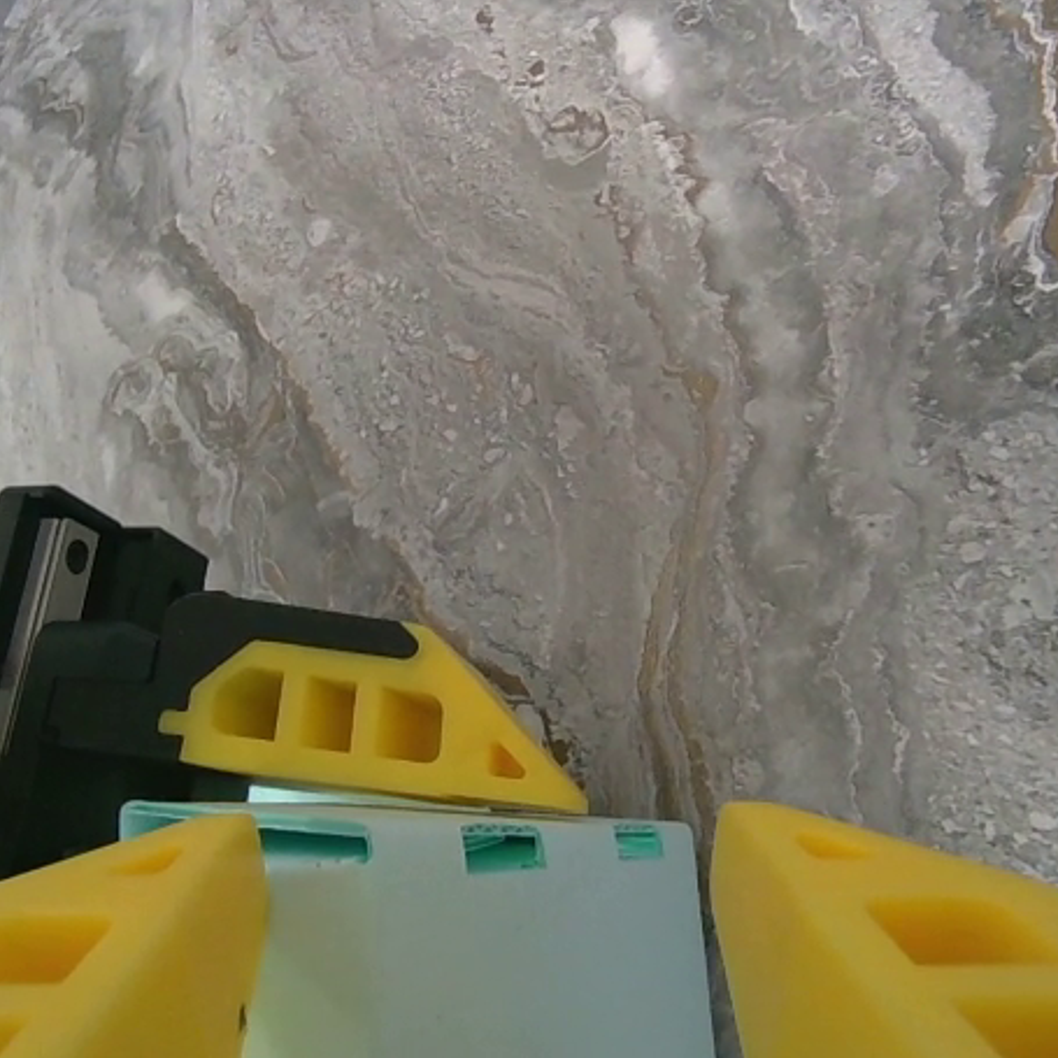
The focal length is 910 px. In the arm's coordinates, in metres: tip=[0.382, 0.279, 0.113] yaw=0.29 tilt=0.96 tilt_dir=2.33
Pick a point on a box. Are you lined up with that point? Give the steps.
Box: pixel (454, 947)
Spot straight below the gripper: (770, 855)
Offset right in the image ~ -0.017 m
Offset up in the image ~ -0.011 m
Image right, in the arm's axes = (cos(yaw), sin(yaw)) = (cos(0.29), sin(0.29)) = (0.958, 0.286)
Image up, in the arm's axes = (-sin(yaw), cos(yaw)) = (-0.286, 0.958)
Move = offset right * image right + offset up * image up = -0.017 * (0.958, 0.286) + (-0.011) * (-0.286, 0.958) = (-0.013, -0.015) m
Target = tip + move = (0.382, 0.279) + (-0.013, -0.015) = (0.369, 0.264) m
Distance to move = sqrt((-0.013)**2 + (-0.015)**2) = 0.01985 m
Lined up (within 0.02 m)? 0.01985 < 0.02, so yes
